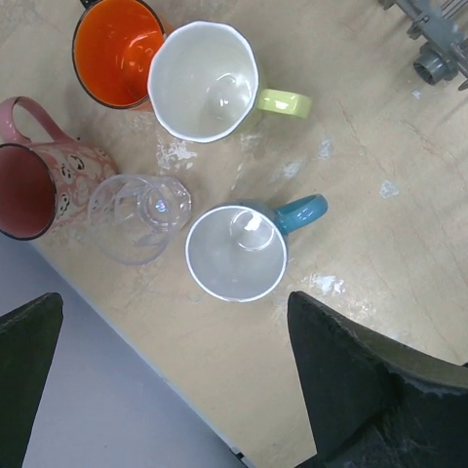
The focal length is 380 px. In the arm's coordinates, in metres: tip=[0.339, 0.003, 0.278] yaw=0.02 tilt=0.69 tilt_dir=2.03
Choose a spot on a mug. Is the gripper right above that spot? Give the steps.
Mug: pixel (35, 185)
Going straight down, the gripper lands at: (269, 209)
Gap right in the image: about -0.228 m
Gap up in the image: about 0.023 m
Image right, in the arm's axes = (cos(yaw), sin(yaw)) = (cos(0.02), sin(0.02)) = (1.000, 0.020)
Image up, in the arm's axes = (-sin(yaw), cos(yaw)) = (-0.020, 1.000)
Move = gap right * image right + gap up * image up = -0.228 * (1.000, 0.020) + 0.023 * (-0.020, 1.000) = (-0.228, 0.018) m
Target = tip + move = (0.339, 0.003) + (-0.228, 0.018) = (0.111, 0.021) m
Distance to move = sqrt((-0.228)^2 + 0.018^2) = 0.229 m
Lined up (within 0.02 m)? 0.229 >= 0.02, so no
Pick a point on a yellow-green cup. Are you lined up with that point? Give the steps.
Yellow-green cup: pixel (208, 95)
Going straight down, the gripper lands at: (269, 209)
Gap right in the image: about -0.064 m
Gap up in the image: about 0.112 m
Image right, in the arm's axes = (cos(yaw), sin(yaw)) = (cos(0.02), sin(0.02)) = (1.000, 0.020)
Image up, in the arm's axes = (-sin(yaw), cos(yaw)) = (-0.020, 1.000)
Move = gap right * image right + gap up * image up = -0.064 * (1.000, 0.020) + 0.112 * (-0.020, 1.000) = (-0.066, 0.111) m
Target = tip + move = (0.339, 0.003) + (-0.066, 0.111) = (0.273, 0.114) m
Distance to move = sqrt((-0.066)^2 + 0.111^2) = 0.129 m
Lined up (within 0.02 m)? 0.129 >= 0.02, so no
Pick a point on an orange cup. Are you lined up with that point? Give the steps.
Orange cup: pixel (119, 34)
Going straight down, the gripper lands at: (269, 209)
Gap right in the image: about -0.134 m
Gap up in the image: about 0.162 m
Image right, in the arm's axes = (cos(yaw), sin(yaw)) = (cos(0.02), sin(0.02)) = (1.000, 0.020)
Image up, in the arm's axes = (-sin(yaw), cos(yaw)) = (-0.020, 1.000)
Move = gap right * image right + gap up * image up = -0.134 * (1.000, 0.020) + 0.162 * (-0.020, 1.000) = (-0.137, 0.159) m
Target = tip + move = (0.339, 0.003) + (-0.137, 0.159) = (0.202, 0.162) m
Distance to move = sqrt((-0.137)^2 + 0.159^2) = 0.210 m
Lined up (within 0.02 m)? 0.210 >= 0.02, so no
